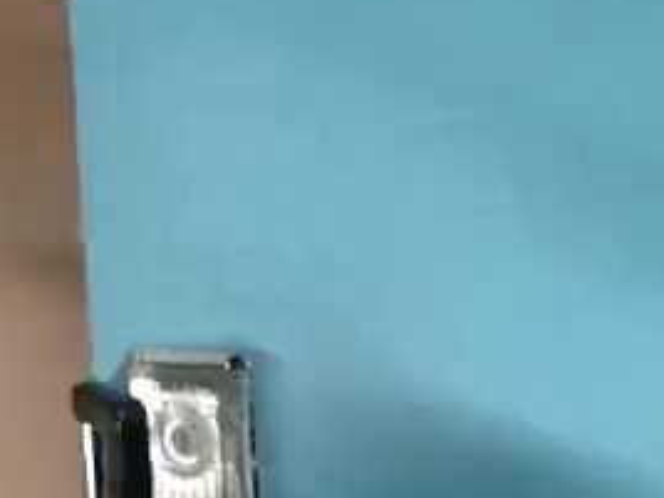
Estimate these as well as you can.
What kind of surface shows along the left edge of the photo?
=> A plain brown surface
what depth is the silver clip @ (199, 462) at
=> around 0.131 meters
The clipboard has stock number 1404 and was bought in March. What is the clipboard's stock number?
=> 1404
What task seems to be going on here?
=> The camera is close over a blue clipboard, perhaps to handle it, but the exact task isn't clear.
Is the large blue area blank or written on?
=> Blank
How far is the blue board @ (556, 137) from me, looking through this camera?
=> around 0.123 meters
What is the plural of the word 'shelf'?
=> The plural of 'shelf' is 'shelves'.
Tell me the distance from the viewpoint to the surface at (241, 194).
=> around 0.132 meters
